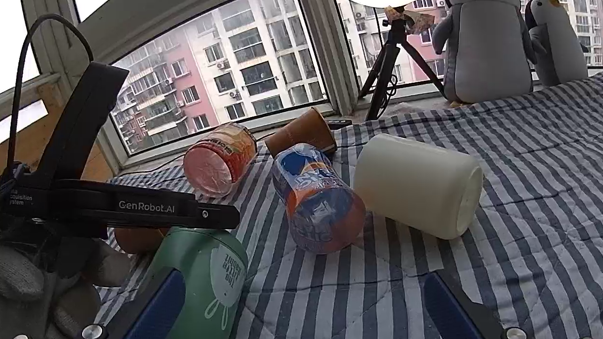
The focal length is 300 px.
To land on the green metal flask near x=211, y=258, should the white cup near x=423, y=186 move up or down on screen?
down
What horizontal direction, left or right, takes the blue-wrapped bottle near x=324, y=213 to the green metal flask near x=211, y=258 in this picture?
left
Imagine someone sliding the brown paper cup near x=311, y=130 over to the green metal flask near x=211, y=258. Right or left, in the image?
left
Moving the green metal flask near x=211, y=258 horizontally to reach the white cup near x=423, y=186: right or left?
right
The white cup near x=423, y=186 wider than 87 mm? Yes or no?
No
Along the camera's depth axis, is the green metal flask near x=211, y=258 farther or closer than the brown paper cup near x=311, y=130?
closer
